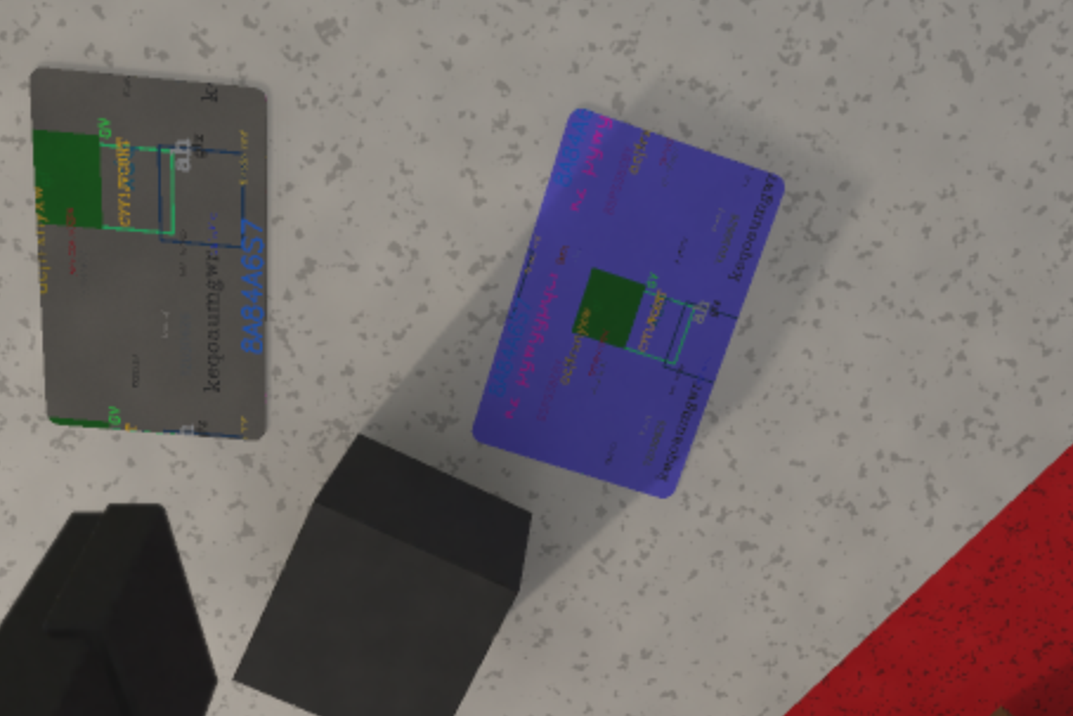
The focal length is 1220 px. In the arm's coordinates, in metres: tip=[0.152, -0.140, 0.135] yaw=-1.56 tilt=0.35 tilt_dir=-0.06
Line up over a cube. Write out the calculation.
Cube: pixel (388, 599)
Going straight down, the gripper lands at: (663, 275)
Error right in the picture ≈ -0.063 m
Error up in the picture ≈ -0.063 m
Picture right, in the arm's axes = (cos(yaw), sin(yaw)) = (cos(-1.56), sin(-1.56)) = (0.011, -1.000)
Picture up, in the arm's axes = (-sin(yaw), cos(yaw)) = (1.000, 0.011)
Move = error right × picture right + error up × picture up = -0.063 × (0.011, -1.000) + (-0.063) × (1.000, 0.011) = (-0.064, 0.062) m
Goal = tip + move = (0.152, -0.140) + (-0.064, 0.062) = (0.088, -0.078) m
Length of the move = √((-0.064)² + 0.062²) = 0.089 m
Lined up already (within 0.02 m)? 0.089 ≥ 0.02, so no
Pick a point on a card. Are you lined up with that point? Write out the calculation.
Card: pixel (625, 303)
Going straight down, the gripper lands at: (663, 275)
Error right in the picture ≈ -0.010 m
Error up in the picture ≈ -0.007 m
Picture right, in the arm's axes = (cos(yaw), sin(yaw)) = (cos(-1.56), sin(-1.56)) = (0.011, -1.000)
Picture up, in the arm's axes = (-sin(yaw), cos(yaw)) = (1.000, 0.011)
Move = error right × picture right + error up × picture up = -0.010 × (0.011, -1.000) + (-0.007) × (1.000, 0.011) = (-0.007, 0.010) m
Goal = tip + move = (0.152, -0.140) + (-0.007, 0.010) = (0.145, -0.130) m
Length of the move = √((-0.007)² + 0.010²) = 0.012 m
Lined up (within 0.02 m)? 0.012 < 0.02, so yes
